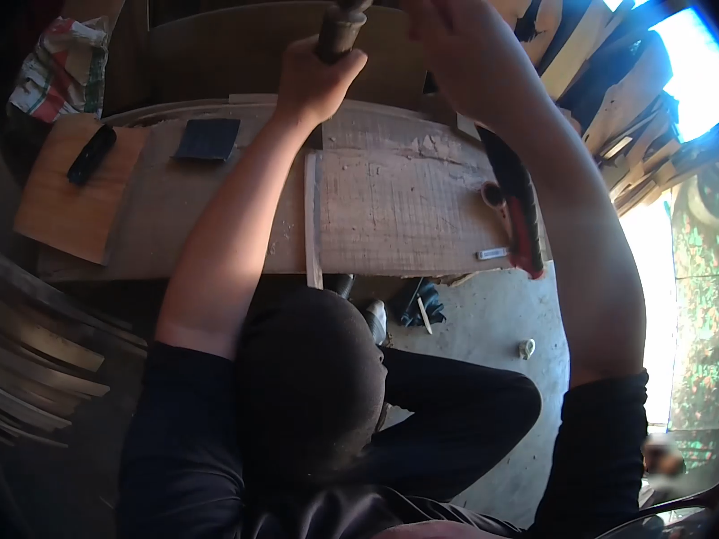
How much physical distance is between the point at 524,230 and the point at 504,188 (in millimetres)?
46

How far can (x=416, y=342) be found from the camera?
0.785 meters

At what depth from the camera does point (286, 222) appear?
0.396m

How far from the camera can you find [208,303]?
0.213 metres

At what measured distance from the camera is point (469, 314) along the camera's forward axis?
0.852 meters

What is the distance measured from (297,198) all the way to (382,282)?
421 millimetres

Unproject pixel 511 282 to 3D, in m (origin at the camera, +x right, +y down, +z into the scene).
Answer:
(0.580, 0.049, 0.943)

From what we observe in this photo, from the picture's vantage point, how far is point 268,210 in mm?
259

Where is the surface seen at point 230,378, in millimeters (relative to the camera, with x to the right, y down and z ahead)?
(-109, 91, 204)

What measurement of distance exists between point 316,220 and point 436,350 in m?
0.585

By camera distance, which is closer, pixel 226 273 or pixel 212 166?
pixel 226 273

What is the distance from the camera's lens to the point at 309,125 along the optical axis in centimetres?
25.5

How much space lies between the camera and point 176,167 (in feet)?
1.137

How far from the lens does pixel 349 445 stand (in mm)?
216

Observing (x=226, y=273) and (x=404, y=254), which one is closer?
(x=226, y=273)

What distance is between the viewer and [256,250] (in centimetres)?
25.6

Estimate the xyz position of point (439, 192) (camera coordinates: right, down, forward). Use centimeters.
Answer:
(14.9, -14.5, 49.0)

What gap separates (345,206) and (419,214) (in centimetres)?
13.1

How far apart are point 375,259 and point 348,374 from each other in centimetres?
23.5

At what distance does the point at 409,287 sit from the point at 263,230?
575 mm
